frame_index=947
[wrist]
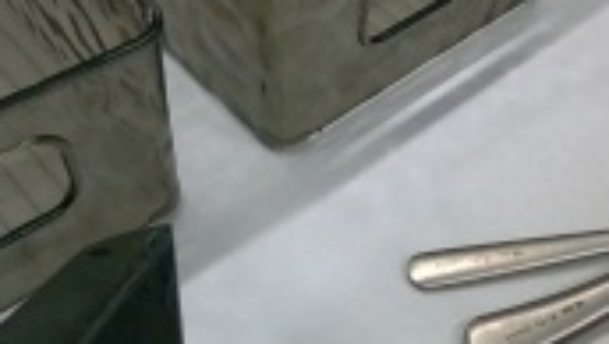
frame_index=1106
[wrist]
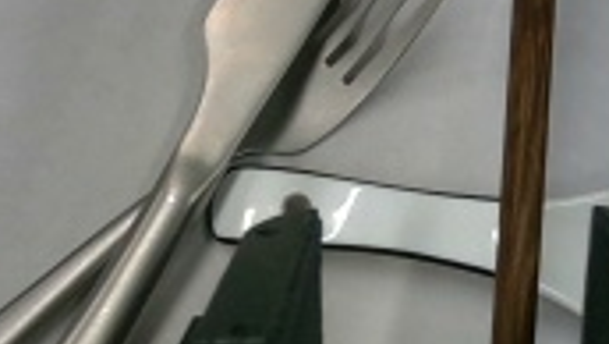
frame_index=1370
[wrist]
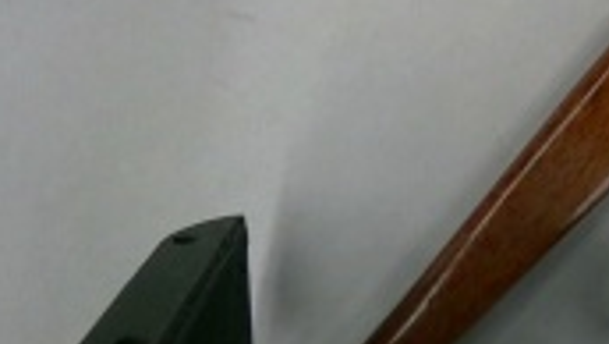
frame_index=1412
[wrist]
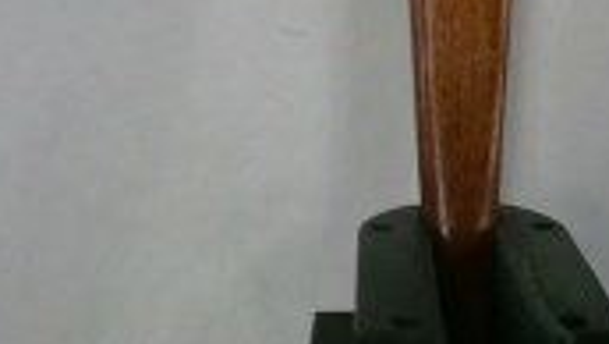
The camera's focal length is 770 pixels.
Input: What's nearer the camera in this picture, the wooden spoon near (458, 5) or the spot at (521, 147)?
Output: the wooden spoon near (458, 5)
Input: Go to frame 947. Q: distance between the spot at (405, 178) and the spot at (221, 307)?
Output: 78 mm
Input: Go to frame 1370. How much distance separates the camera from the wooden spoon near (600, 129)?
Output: 102 mm
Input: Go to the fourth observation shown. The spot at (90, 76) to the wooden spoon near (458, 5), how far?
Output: 63 mm
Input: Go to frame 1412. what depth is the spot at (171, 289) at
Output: 123 mm
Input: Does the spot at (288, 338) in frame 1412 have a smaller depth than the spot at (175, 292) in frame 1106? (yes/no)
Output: yes
